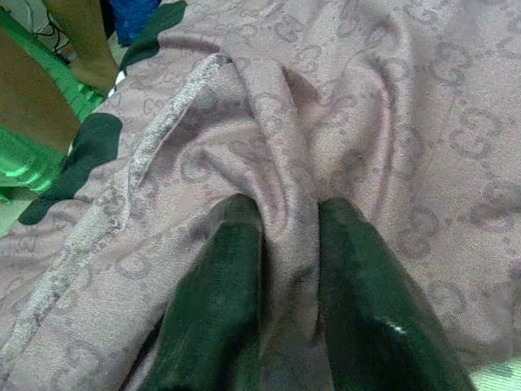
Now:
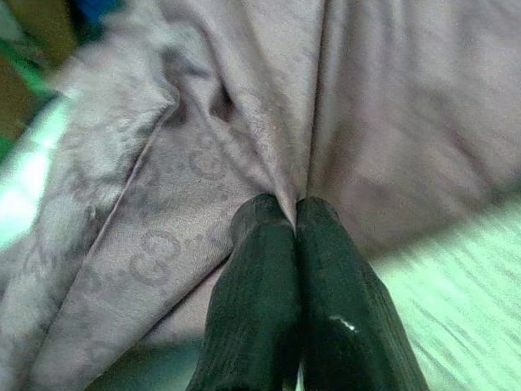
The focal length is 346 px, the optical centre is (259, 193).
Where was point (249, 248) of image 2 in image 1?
on the gripper
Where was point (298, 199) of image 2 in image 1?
on the gripper
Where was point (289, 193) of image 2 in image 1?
moved
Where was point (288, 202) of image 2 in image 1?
moved
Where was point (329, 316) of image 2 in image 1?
on the gripper
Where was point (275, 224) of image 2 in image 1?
on the gripper
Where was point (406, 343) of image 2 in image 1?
on the gripper
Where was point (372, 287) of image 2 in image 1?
on the gripper
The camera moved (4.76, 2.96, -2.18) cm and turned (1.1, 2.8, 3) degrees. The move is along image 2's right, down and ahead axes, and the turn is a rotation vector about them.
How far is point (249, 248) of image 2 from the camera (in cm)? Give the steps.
Match in image 1: it moves with the camera, so can't triangulate
Depth ≈ 6.8 cm
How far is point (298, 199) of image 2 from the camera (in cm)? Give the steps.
Match in image 1: it moves with the camera, so can't triangulate
Depth ≈ 8.8 cm
